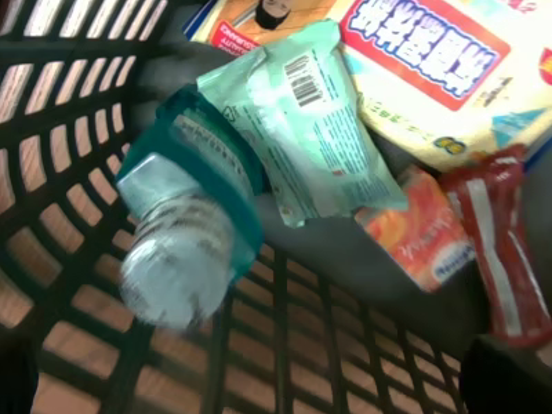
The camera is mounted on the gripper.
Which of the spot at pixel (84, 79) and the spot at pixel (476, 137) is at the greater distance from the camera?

The spot at pixel (476, 137)

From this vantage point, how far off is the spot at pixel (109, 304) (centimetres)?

17.9 centimetres

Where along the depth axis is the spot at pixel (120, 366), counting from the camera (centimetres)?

16.0 centimetres

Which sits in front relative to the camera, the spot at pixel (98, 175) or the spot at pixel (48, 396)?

The spot at pixel (48, 396)

